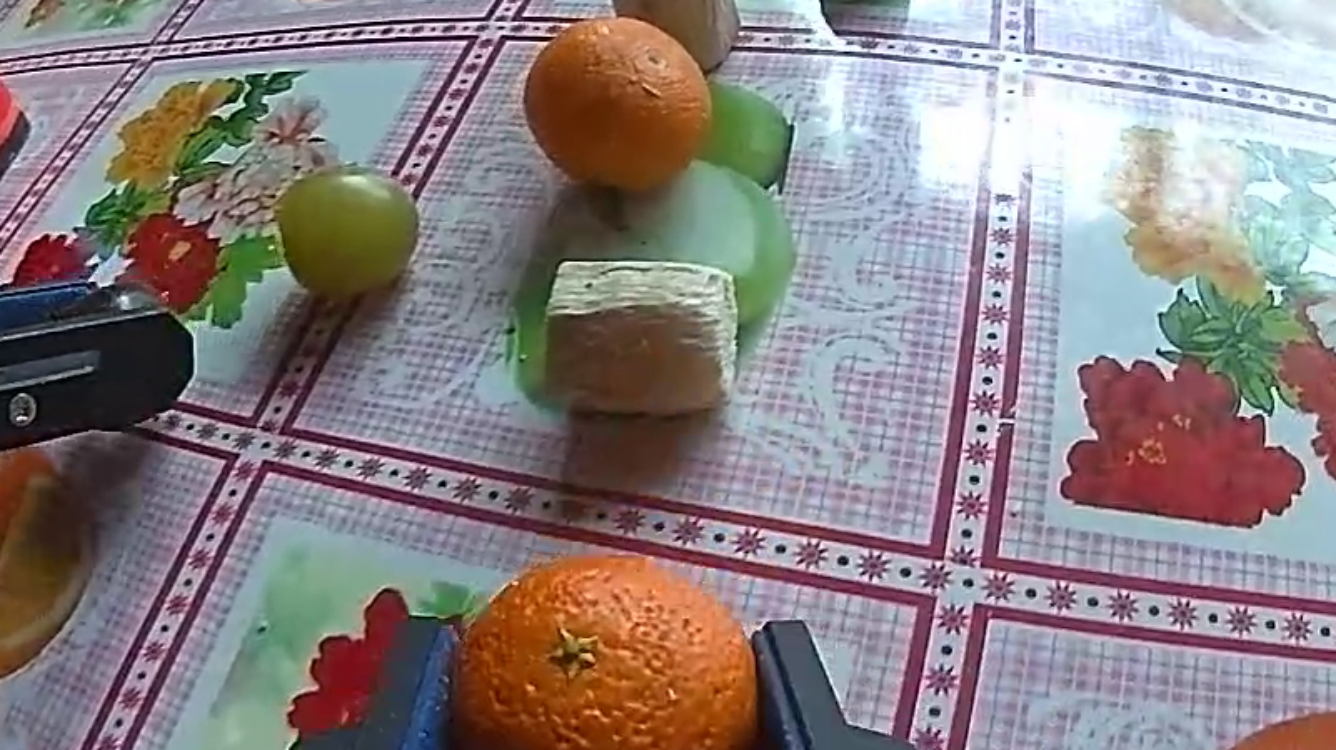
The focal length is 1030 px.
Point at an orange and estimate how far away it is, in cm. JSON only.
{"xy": [601, 705], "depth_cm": 10.1}
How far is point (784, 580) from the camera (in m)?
0.146
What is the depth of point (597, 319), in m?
0.154
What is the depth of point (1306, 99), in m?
0.177
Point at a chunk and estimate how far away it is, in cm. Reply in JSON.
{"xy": [637, 329], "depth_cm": 15.3}
